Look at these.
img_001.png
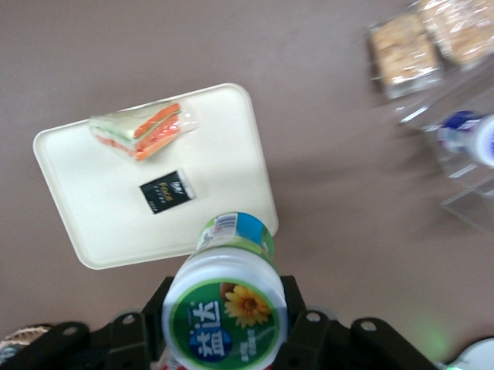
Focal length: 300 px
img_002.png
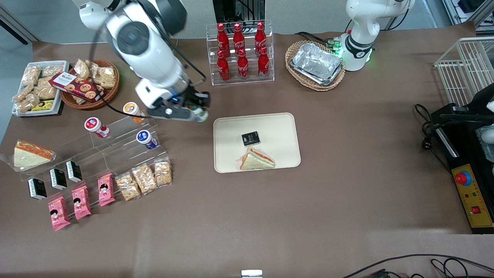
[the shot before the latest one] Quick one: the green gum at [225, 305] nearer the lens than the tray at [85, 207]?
yes
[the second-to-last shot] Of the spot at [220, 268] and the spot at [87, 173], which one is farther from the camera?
the spot at [87, 173]
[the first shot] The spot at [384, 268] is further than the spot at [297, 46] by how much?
about 8.3 centimetres
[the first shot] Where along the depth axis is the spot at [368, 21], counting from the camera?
about 41.9 centimetres
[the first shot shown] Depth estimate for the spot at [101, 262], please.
about 56.2 centimetres
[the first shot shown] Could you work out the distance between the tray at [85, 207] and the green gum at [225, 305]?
about 49.9 centimetres
